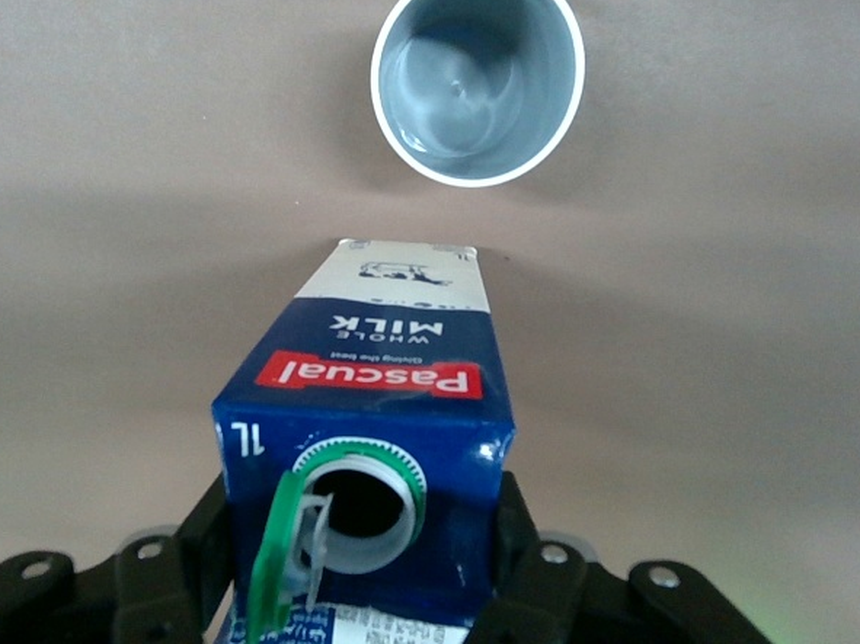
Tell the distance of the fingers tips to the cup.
0.232 m
